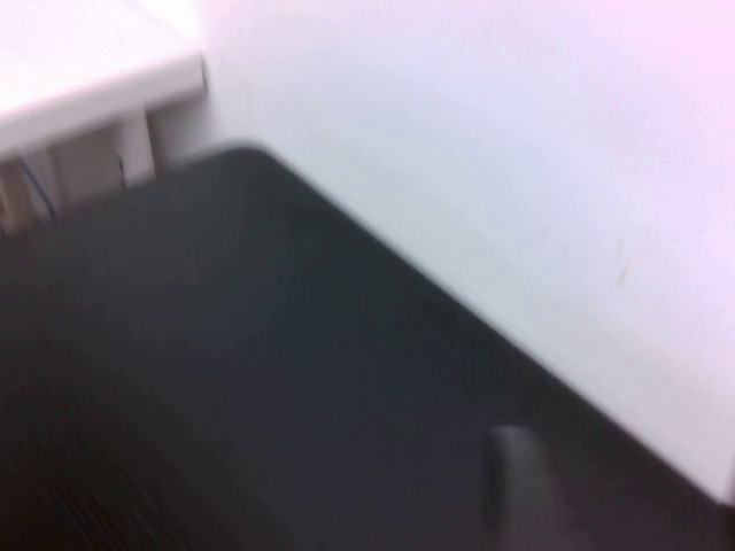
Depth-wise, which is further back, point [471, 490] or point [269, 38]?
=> point [269, 38]
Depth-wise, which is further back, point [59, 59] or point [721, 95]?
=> point [59, 59]
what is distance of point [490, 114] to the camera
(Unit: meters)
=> 0.41
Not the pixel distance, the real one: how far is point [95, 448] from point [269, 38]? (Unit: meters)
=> 0.33
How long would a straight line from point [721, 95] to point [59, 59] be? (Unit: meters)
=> 0.55
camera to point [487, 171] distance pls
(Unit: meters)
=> 0.43
